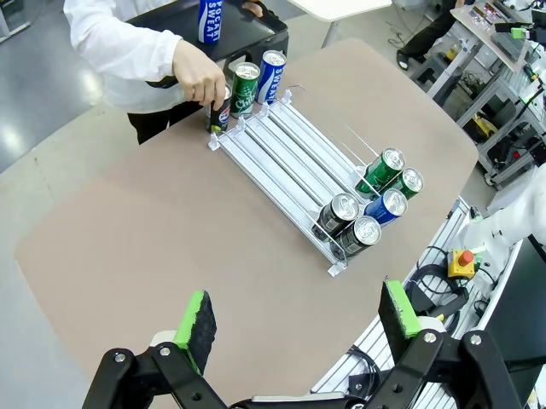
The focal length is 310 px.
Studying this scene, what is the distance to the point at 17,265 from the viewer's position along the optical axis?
3.977 ft

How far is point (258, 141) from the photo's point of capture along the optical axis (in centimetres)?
66.9

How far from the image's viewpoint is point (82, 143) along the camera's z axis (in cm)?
152.7

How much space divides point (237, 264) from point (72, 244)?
33.3cm

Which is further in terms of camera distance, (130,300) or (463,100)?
(463,100)

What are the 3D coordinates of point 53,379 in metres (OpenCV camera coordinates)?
(-1.112, 0.796, 1.079)

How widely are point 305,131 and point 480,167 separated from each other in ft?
6.772

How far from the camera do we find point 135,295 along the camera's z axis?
1.661 feet

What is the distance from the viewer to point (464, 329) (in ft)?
2.507

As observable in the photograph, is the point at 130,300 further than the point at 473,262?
No

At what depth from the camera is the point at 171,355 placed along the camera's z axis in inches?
4.05

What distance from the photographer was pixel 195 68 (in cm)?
45.3

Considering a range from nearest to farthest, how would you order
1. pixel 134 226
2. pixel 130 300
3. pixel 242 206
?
pixel 130 300, pixel 134 226, pixel 242 206

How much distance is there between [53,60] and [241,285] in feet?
8.004

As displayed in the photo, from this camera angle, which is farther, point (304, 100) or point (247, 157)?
point (304, 100)

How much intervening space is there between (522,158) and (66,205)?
8.264 ft

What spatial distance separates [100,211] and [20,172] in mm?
1474

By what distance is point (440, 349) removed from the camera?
0.097 meters

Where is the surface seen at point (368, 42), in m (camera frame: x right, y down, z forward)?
(0.789, -1.554, 2.325)

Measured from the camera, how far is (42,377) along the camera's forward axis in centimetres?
106.5

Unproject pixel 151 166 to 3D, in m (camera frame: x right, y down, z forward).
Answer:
(-0.265, -0.109, 0.601)

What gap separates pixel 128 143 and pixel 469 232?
169.7cm

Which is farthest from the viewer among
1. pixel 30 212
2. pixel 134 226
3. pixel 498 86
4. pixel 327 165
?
pixel 498 86
